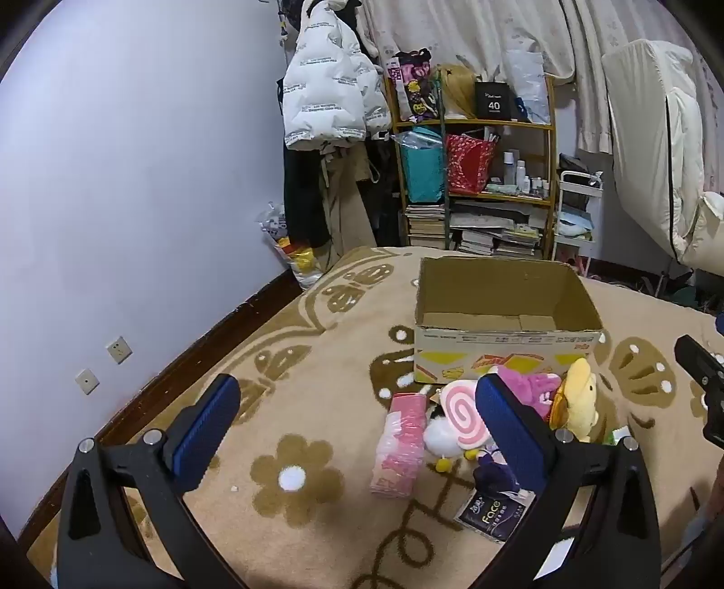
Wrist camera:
how far between the spot at 333,66 and the spot at 335,301
Give it in millimeters. Just the number. 856
Compute the norm of the vector from the spot at 502,204 to the spot at 129,200. Give it in millimeters. Just the number. 1538
Between the spot at 129,200 and the spot at 502,204, which is nearer the lens? spot at 129,200
How far into the scene is the spot at 249,331, counting from the camera? Give it in millimeters. Just the number. 1326
Check if the spot at 294,486 is closer to camera than the spot at 396,354. (yes/no) yes
How far away does the spot at 333,66 sit from the point where this was shot? Give it in millimeters. Just the number. 754
Taking depth into account, what's the distance between the spot at 396,354 and the spot at 294,486? Give it in millimeters. Just the number. 238
